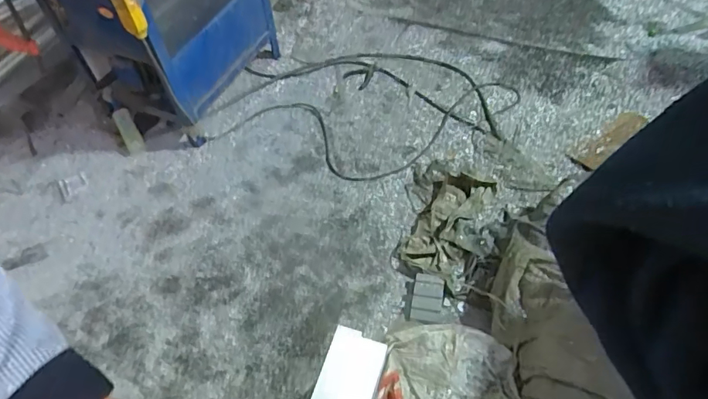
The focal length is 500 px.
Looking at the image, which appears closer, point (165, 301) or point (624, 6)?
point (165, 301)

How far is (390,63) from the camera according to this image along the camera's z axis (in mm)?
1731

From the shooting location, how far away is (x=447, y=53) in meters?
1.777

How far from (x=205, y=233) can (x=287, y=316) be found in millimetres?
357

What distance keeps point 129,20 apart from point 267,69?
0.584m

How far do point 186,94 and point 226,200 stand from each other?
1.054 ft

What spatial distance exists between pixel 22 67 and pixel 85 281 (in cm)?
75.3

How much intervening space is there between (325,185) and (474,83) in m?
0.642

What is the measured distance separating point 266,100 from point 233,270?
627mm

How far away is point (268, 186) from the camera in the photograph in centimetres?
148.7

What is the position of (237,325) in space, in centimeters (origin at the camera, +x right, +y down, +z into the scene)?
(-28.8, 31.3, 124.2)

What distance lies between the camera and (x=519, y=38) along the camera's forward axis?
6.048 ft

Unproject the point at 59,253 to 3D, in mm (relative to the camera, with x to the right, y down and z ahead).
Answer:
(-790, 144, 1349)

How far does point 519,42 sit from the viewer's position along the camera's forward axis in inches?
71.00

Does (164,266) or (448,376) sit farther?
(164,266)

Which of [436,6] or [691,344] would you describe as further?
[436,6]

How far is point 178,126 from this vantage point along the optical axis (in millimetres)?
1601

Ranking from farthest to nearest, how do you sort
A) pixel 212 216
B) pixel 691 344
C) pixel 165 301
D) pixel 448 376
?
pixel 212 216 > pixel 165 301 > pixel 448 376 > pixel 691 344

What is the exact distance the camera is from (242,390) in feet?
3.764

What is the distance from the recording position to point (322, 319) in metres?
1.226

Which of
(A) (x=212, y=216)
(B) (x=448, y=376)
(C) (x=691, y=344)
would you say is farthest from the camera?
(A) (x=212, y=216)

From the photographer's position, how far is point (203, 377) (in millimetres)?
1156

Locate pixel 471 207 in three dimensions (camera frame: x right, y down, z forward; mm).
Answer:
(321, 22, 1377)
